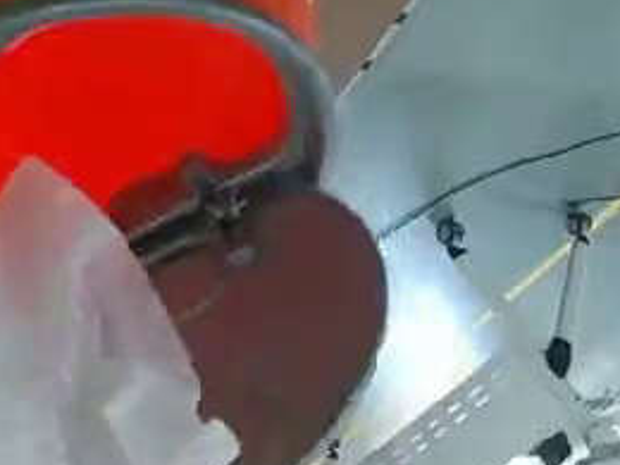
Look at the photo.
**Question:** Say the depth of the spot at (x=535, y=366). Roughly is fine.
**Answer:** 2.3 metres

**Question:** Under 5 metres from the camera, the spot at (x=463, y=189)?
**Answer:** yes

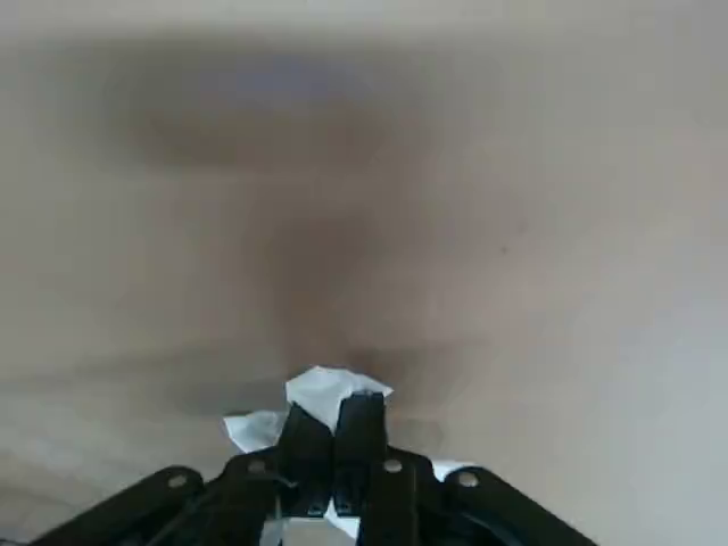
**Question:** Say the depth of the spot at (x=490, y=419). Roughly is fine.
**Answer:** 0.2 metres

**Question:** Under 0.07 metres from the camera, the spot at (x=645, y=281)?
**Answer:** no

